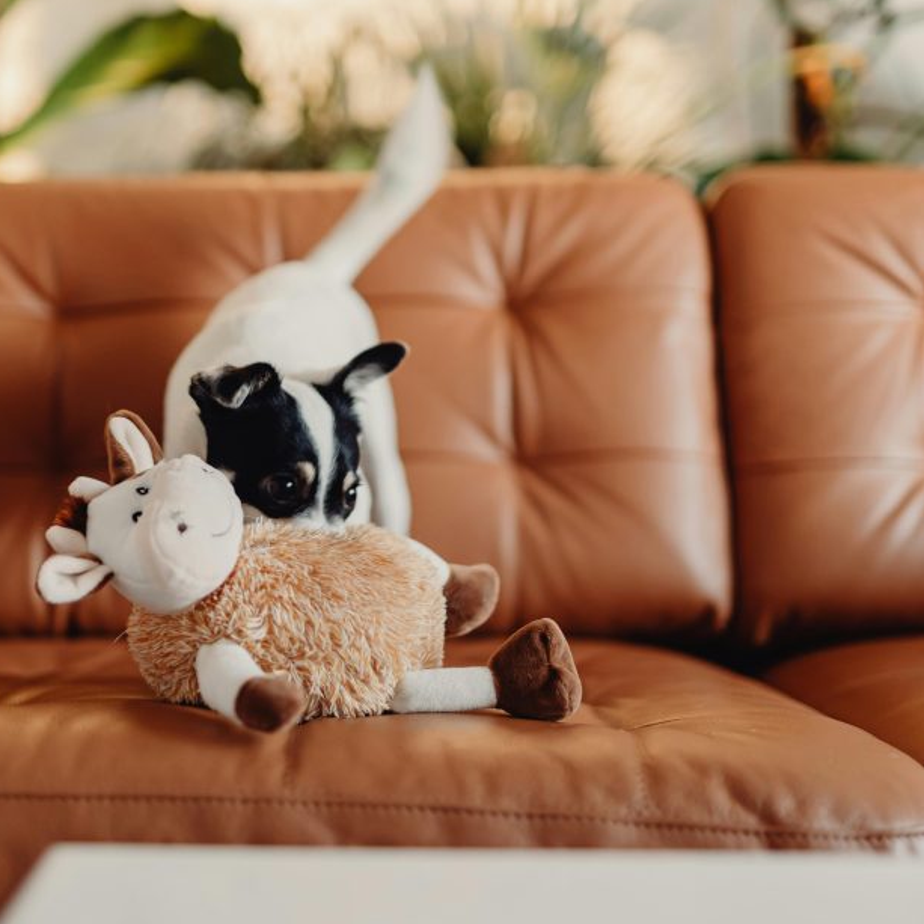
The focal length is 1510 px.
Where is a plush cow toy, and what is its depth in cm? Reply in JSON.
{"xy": [284, 602], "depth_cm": 94.3}
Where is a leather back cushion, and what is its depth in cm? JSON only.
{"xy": [475, 394], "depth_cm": 129.4}
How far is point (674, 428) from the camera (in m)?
1.28
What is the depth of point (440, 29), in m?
1.68
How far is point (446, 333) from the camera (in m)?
1.30
